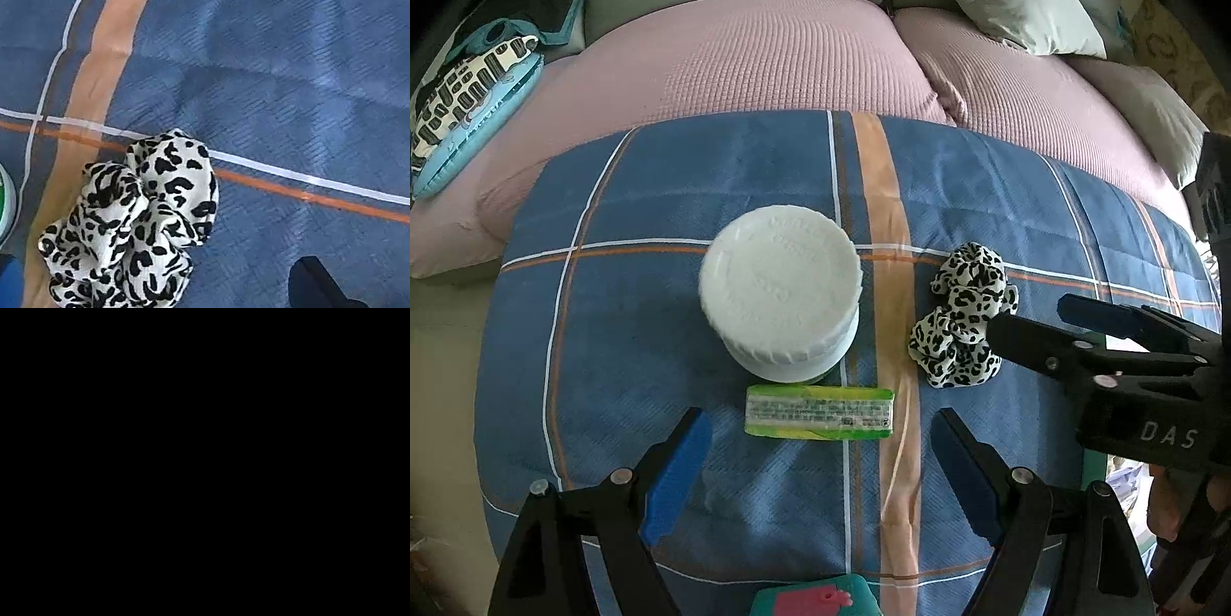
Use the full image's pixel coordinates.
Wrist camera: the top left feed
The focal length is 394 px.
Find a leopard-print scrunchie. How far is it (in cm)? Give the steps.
Position in the image: (134, 229)
Edge pixels: (81, 193), (193, 265)
Apparent size = sqrt((193 - 81)^2 + (265 - 193)^2) = 133 px
Actual size ≈ 4.9 cm
Distance from the camera = focal length * actual size / apparent size = 394 * 4.9 / 133 = 14.5 cm
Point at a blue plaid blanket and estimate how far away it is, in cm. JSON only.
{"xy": [337, 84], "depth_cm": 15.7}
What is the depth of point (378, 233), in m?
0.134
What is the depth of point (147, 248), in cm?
13.0
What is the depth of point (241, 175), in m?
0.159
